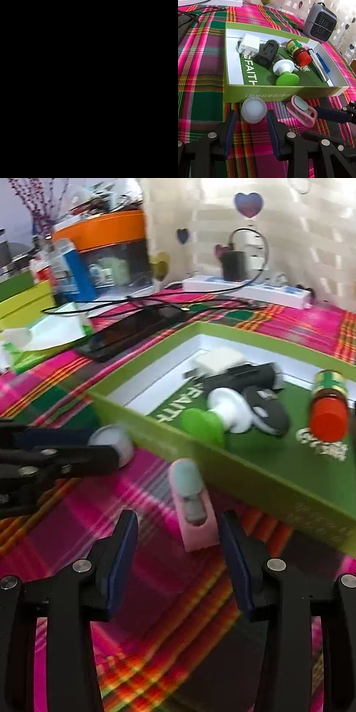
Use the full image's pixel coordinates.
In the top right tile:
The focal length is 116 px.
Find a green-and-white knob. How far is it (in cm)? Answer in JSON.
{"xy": [285, 74], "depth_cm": 14.2}
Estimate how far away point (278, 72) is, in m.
0.166
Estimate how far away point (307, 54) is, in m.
0.199
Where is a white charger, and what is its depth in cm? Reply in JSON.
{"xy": [249, 45], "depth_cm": 17.9}
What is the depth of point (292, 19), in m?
0.453
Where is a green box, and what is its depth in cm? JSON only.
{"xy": [278, 95], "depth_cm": 13.8}
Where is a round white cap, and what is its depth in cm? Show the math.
Position in the image: (254, 112)
Edges: (244, 121), (261, 99)
Size in the image = sqrt((261 - 244)^2 + (121 - 99)^2) = 28 px
True size: about 2.9 cm
Distance from the camera = focal length * true size / size in the image = 116 * 2.9 / 28 = 12.0 cm
